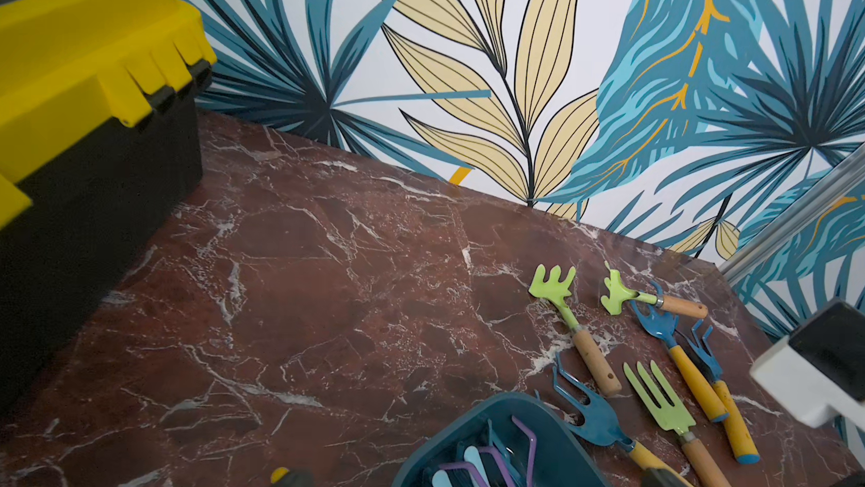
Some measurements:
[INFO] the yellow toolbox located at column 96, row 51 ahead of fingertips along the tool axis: 7.2 in
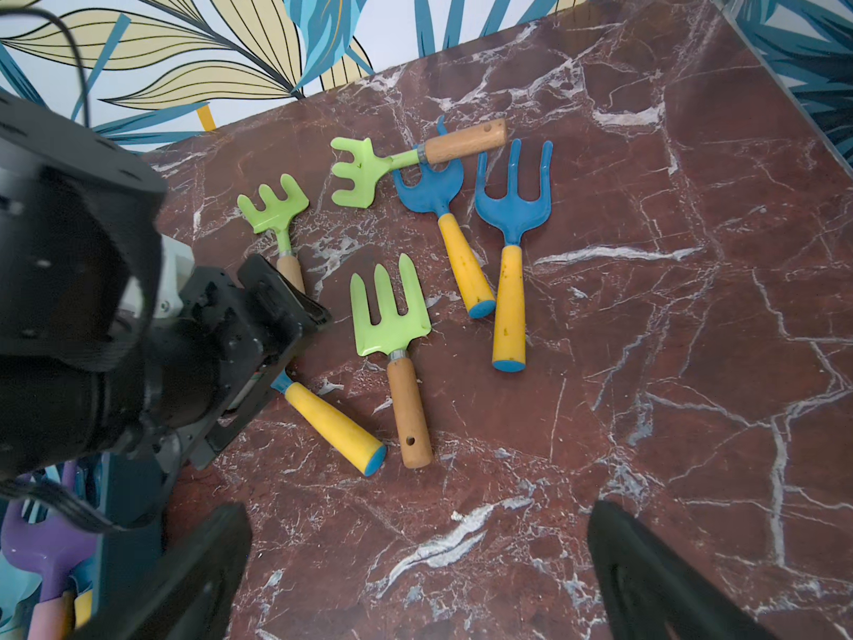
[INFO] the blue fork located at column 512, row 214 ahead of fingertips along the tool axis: 11.0 in
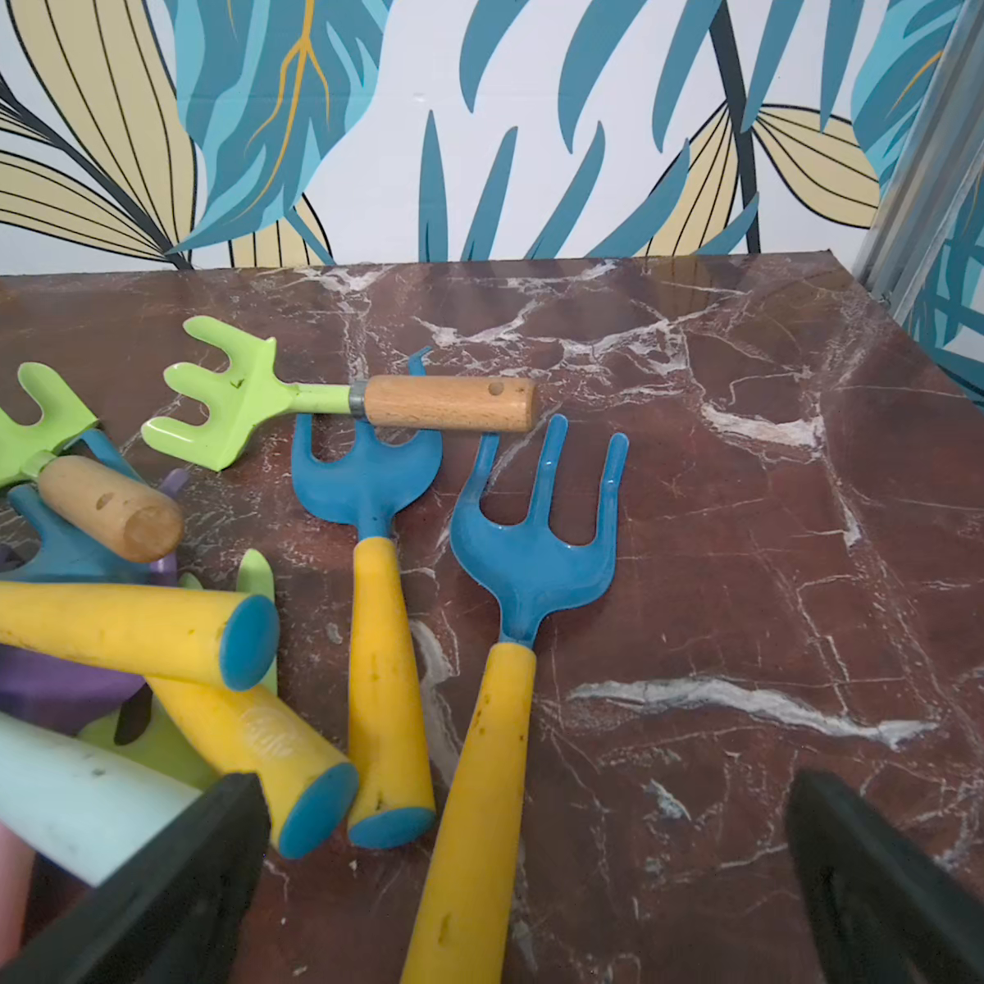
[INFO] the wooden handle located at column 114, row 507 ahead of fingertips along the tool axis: 4.0 in
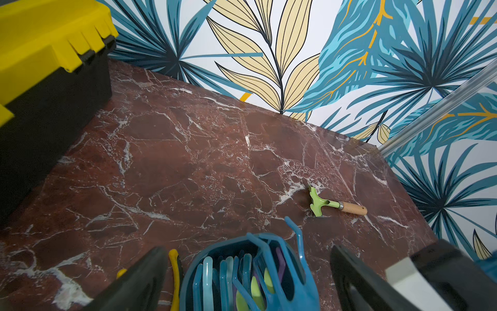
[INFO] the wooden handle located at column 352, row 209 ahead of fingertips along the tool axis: 10.7 in
